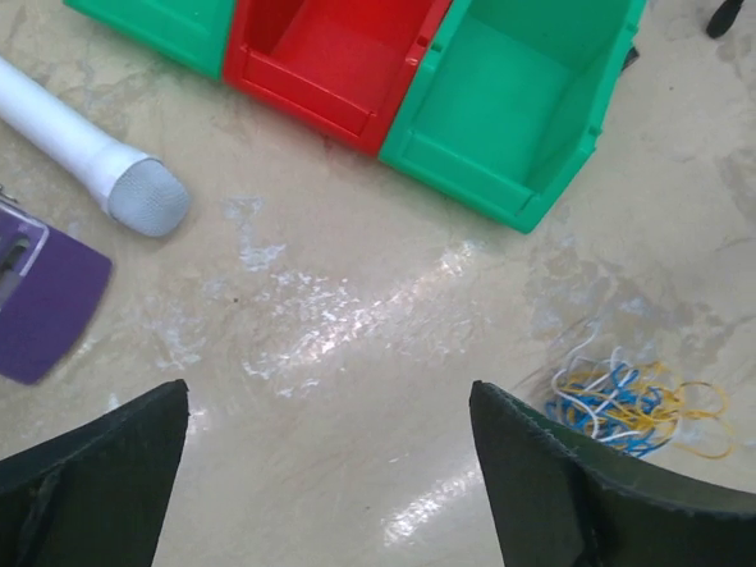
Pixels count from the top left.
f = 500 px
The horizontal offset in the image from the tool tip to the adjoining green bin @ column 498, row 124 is 12.4 centimeters right.
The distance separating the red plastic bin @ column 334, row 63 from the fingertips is 32.1 centimeters.
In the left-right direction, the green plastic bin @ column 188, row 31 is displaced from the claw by 10.0 centimeters left.
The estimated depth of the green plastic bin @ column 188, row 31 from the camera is 32.7 centimeters.
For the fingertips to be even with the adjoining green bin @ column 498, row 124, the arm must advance 29.0 centimeters.
